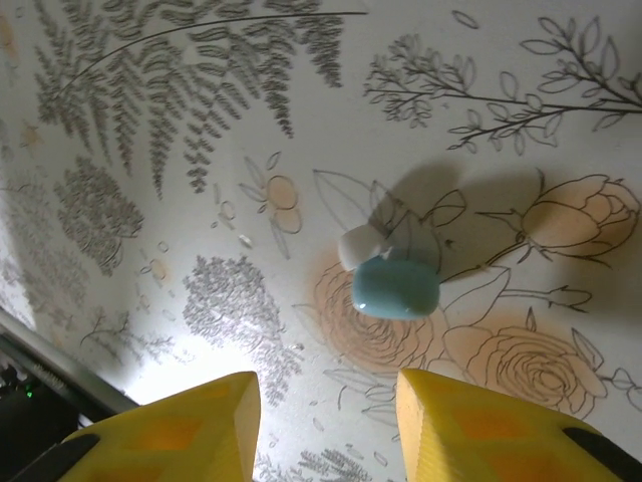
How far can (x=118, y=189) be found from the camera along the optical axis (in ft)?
0.53

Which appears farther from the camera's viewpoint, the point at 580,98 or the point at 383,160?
the point at 383,160

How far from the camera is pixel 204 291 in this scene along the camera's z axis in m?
0.15

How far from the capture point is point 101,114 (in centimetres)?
14.9

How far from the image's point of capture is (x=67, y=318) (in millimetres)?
245

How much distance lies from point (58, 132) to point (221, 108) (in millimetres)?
104

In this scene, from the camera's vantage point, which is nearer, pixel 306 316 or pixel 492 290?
pixel 492 290

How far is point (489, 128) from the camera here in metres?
0.08

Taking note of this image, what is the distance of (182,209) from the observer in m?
0.14

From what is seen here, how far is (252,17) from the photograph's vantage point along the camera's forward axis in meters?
0.10

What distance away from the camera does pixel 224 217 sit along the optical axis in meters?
0.13

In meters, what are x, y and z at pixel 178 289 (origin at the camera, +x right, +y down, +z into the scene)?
(-0.060, 0.020, 0.161)

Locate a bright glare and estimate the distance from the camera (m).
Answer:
(189,359), 0.177 m

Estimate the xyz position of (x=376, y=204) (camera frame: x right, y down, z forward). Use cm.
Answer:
(1.3, -0.9, 9.8)

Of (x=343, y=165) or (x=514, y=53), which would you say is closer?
(x=514, y=53)

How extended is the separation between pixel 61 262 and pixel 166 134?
5.39 inches

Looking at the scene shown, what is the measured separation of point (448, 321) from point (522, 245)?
27mm

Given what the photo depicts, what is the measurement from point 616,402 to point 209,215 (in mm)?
122
